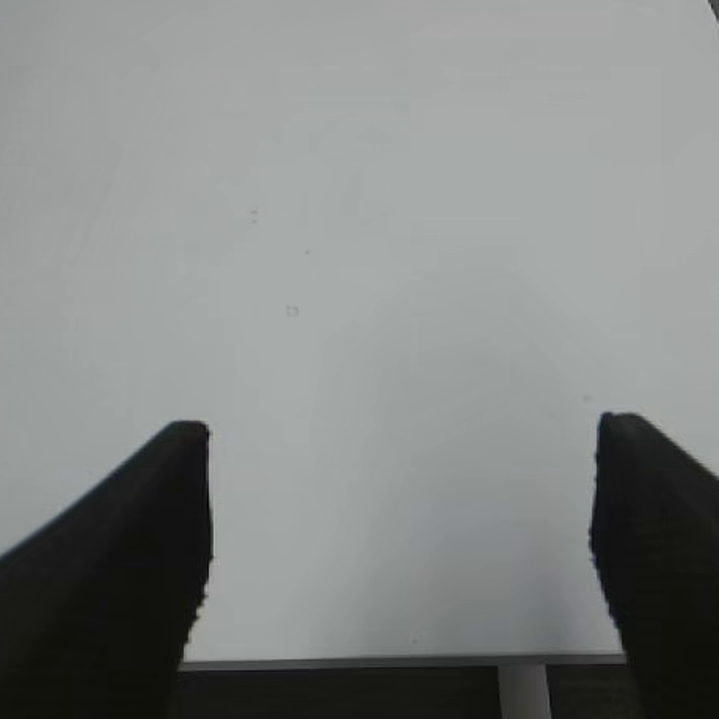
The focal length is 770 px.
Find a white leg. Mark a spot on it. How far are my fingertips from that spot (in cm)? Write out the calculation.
Where the fingertips would meet: pixel (405, 476), depth ≈ 12.1 cm
White leg: pixel (523, 693), depth ≈ 35.8 cm
Forward = object depth - fingertip depth = 35.8 - 12.1 = 23.7 cm
Right of the fingertips ≈ 5.2 cm
Down from the fingertips ≈ 14.9 cm
Distance = √(forward² + right² + down²) = √(23.7² + 5.2² + 14.9²) = 28.5 cm
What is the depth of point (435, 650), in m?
0.337
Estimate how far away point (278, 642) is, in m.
0.339
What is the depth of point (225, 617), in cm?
34.5
